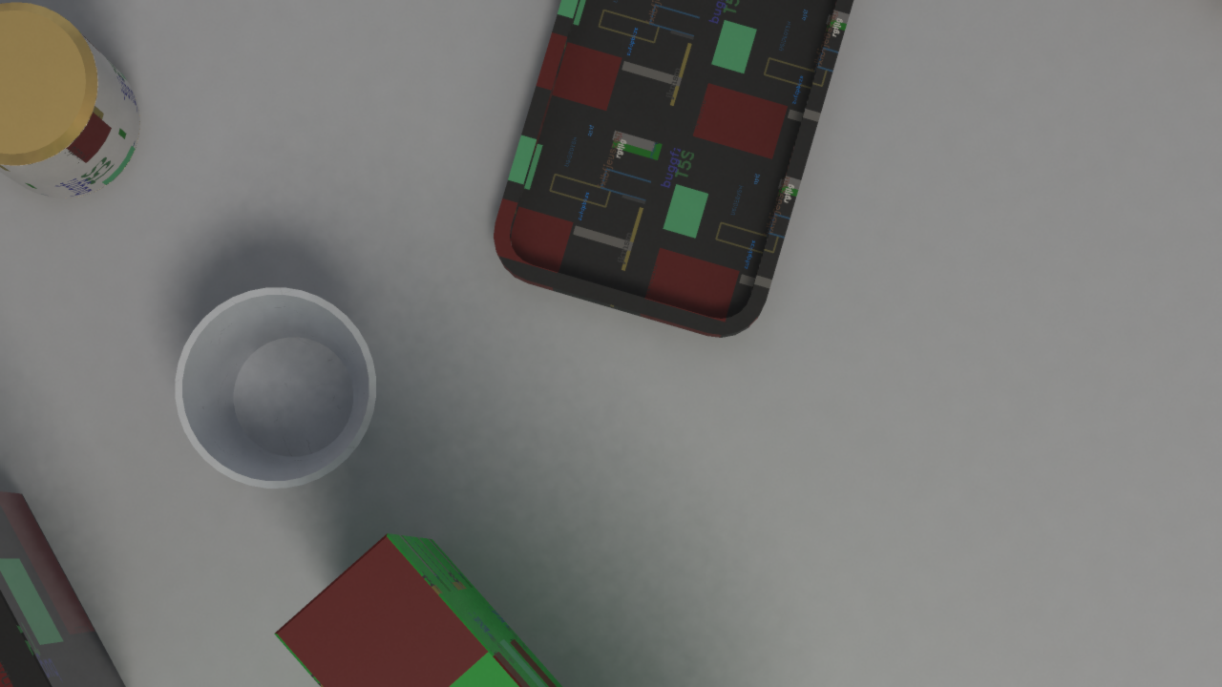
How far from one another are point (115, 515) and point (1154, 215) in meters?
0.471

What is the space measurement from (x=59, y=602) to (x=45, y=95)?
21.5cm

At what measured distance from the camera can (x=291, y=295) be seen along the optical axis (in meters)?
1.292

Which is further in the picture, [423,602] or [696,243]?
[696,243]

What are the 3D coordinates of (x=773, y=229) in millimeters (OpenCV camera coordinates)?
(70, -49, 1353)

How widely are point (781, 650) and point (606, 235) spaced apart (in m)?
0.196

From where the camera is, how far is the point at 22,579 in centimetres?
125.4

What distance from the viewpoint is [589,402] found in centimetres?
136.5

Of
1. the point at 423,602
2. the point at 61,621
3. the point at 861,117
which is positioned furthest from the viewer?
the point at 861,117

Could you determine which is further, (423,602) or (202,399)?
(202,399)

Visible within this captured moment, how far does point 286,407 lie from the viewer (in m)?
1.360

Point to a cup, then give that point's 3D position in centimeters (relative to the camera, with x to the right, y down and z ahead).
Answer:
[275, 387], at (-14.6, 1.9, 136.1)

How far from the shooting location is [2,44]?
49.31 inches

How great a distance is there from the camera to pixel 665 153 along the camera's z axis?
1.369 metres

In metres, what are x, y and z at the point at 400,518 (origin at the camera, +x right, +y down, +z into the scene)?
(-0.091, 0.076, 1.361)

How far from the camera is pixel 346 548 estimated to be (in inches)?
53.55

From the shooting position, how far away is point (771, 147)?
136.9 centimetres

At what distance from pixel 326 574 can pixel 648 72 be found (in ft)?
0.855
